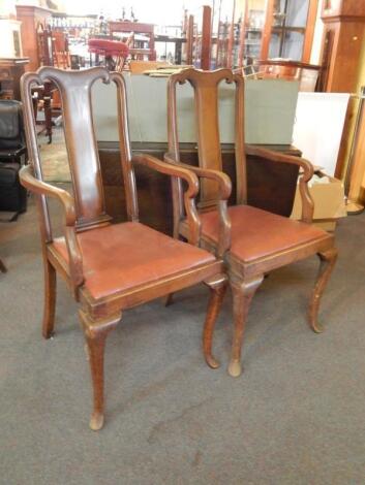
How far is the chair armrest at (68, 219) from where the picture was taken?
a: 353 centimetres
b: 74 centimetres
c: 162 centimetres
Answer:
c: 162 centimetres
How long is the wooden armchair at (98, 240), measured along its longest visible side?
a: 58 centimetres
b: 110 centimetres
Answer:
b: 110 centimetres
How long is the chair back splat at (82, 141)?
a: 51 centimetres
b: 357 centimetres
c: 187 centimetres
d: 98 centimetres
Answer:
a: 51 centimetres
